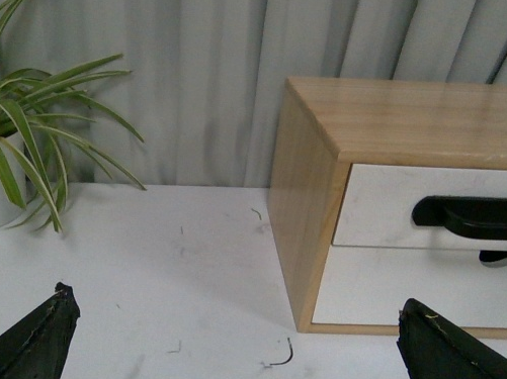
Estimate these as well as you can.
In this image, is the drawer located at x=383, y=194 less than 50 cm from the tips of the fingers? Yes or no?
yes
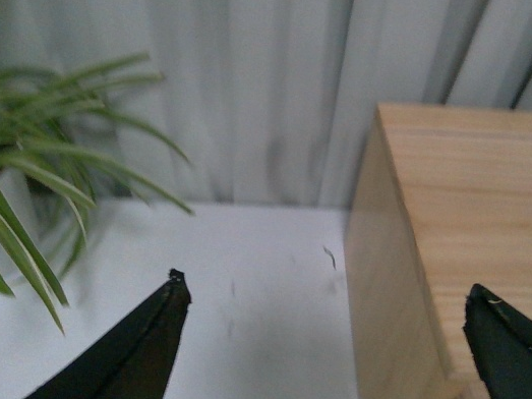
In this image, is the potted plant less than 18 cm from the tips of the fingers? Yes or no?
no
